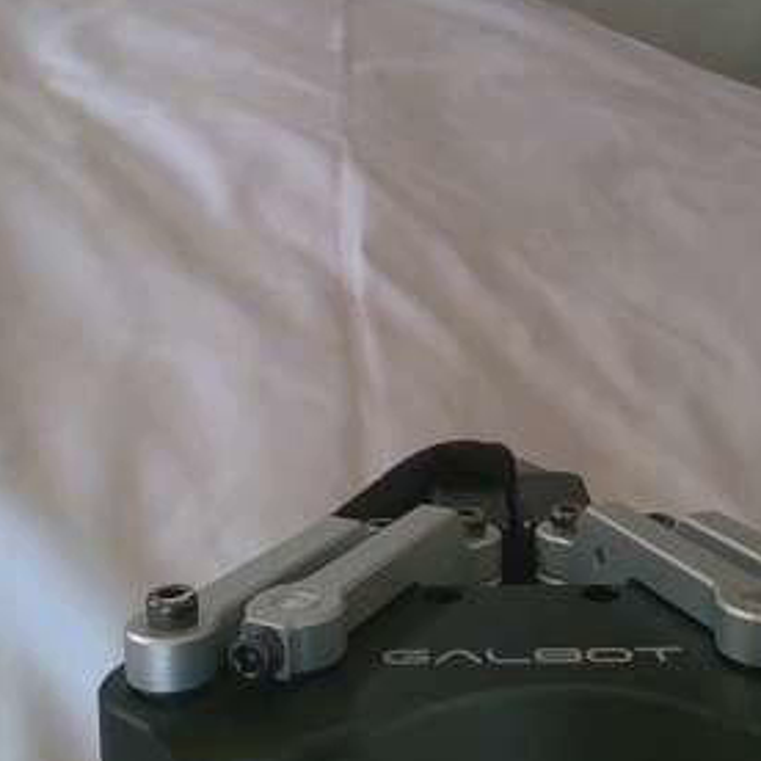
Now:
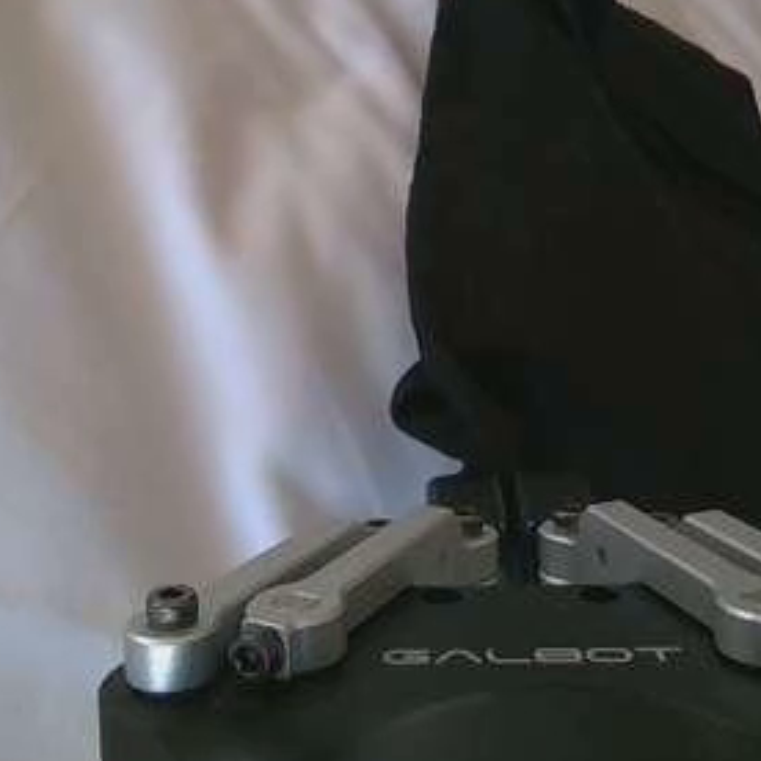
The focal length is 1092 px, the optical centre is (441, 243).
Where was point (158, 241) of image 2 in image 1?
out of view
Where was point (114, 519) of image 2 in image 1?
out of view
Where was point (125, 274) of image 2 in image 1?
out of view
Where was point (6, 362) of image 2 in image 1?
out of view
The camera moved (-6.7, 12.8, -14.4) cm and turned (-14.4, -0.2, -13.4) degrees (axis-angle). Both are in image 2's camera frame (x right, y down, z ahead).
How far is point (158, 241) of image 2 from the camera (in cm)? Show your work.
Same point in image 1: out of view, so can't triangulate
Estimated depth ≈ 24.5 cm
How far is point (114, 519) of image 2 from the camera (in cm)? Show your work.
Same point in image 1: out of view, so can't triangulate
Estimated depth ≈ 19.6 cm
